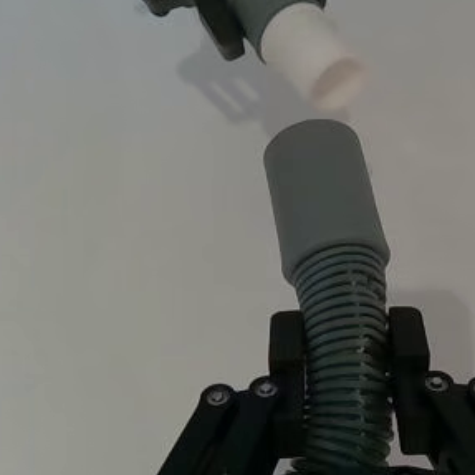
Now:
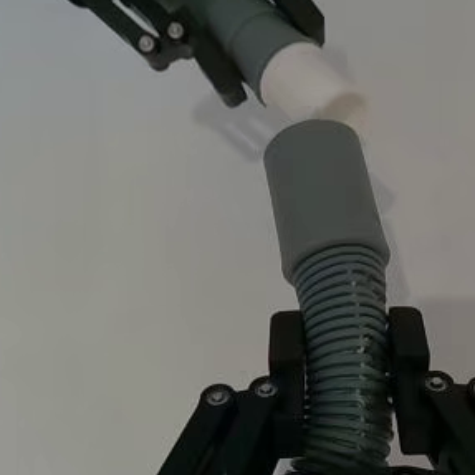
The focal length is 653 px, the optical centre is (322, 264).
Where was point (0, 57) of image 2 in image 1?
[14, 0]
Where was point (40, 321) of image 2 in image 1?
[47, 274]
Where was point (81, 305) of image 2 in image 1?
[90, 261]
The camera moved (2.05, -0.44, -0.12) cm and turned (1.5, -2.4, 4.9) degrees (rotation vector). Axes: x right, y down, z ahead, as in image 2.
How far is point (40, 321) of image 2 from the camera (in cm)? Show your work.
Same point in image 1: (47, 274)
Lens distortion: small
Corrected for the turn = (47, 274) rotated by (-1.5, 2.4, -4.9) degrees = (81, 313)
Disparity in x = 81 - 40 = 41 px
Pixels from centre = 81 - 322 = -241 px
Depth = (focal length × move right - pixels from centre × move ahead) / disparity = (653 × 2.05 - (-241) × (-0.12)) / 41 = (1338.65 - 28.92) / 41 = 1309.73 / 41 = 31.9 cm
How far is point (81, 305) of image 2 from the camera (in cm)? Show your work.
Same point in image 1: (90, 261)
Lens distortion: small
Corrected for the turn = (90, 261) rotated by (-1.5, 2.4, -4.9) degrees = (122, 296)
Disparity in x = 122 - 81 = 41 px
Pixels from centre = 122 - 322 = -200 px
Depth = (focal length × move right - pixels from centre × move ahead) / disparity = (653 × 2.05 - (-200) × (-0.12)) / 41 = (1338.65 - 24) / 41 = 1314.65 / 41 = 32.1 cm
